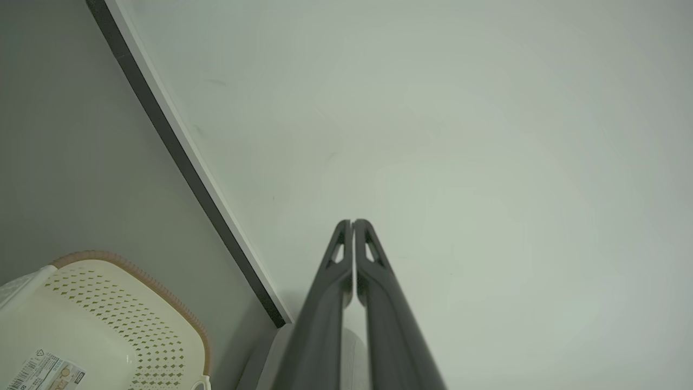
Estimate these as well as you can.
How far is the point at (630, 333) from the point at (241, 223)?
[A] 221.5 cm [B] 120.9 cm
[B] 120.9 cm
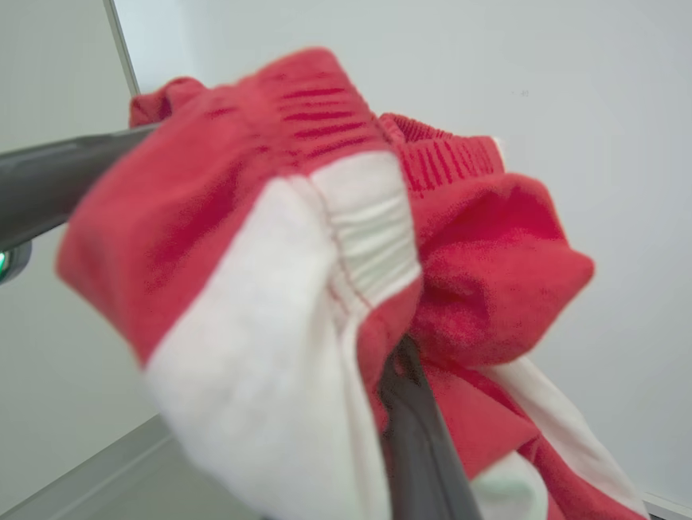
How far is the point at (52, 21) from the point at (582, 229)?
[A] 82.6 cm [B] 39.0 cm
[A] 82.6 cm
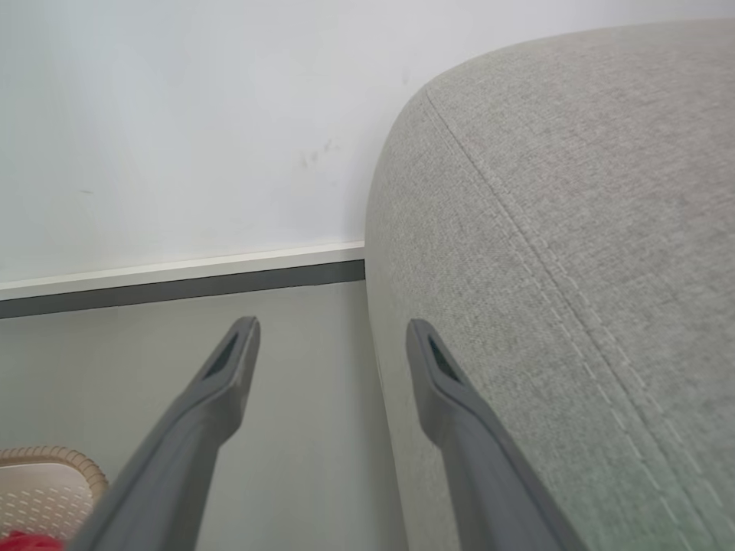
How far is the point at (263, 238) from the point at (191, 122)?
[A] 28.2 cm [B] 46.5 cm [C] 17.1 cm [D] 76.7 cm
[C] 17.1 cm
